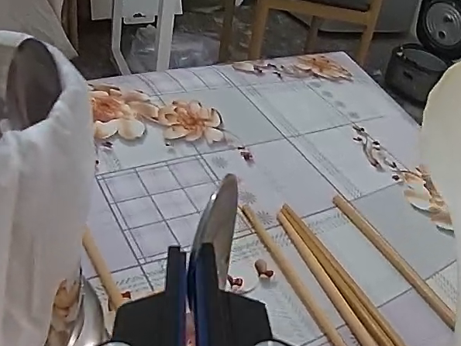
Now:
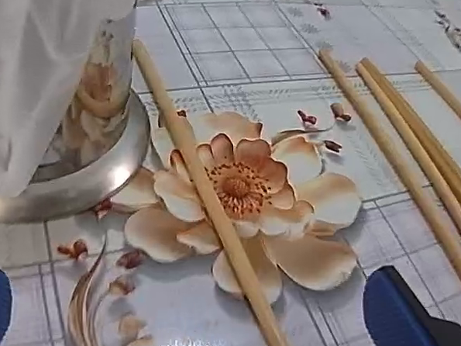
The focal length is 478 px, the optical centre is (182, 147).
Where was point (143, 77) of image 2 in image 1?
[90, 261]
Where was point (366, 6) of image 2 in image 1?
[287, 139]
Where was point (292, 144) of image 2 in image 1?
hidden
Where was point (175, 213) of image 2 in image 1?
out of view
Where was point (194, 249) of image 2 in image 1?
out of view
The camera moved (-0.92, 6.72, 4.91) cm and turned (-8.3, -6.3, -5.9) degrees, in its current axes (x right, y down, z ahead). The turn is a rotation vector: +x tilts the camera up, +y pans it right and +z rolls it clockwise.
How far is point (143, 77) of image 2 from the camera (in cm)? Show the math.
In image 1: (90, 261)
Lens distortion: small
Corrected for the turn = (90, 261) rotated by (8.3, 6.3, 5.9) degrees = (138, 182)
Parallax in y = 182 − 77 = 105 px
Pixels from centre = 182 − 147 = 35 px
Depth = (focal length × move down − pixels from centre × move ahead) ÷ parallax = (478 × 6.72 − 35 × 4.91) ÷ 105 = (3212.16 − 171.85) ÷ 105 = 3040.31 ÷ 105 = 29.0 cm
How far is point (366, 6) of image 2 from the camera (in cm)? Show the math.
In image 1: (287, 139)
Lens distortion: too large to triangulate
Estimated depth ≈ 39.6 cm
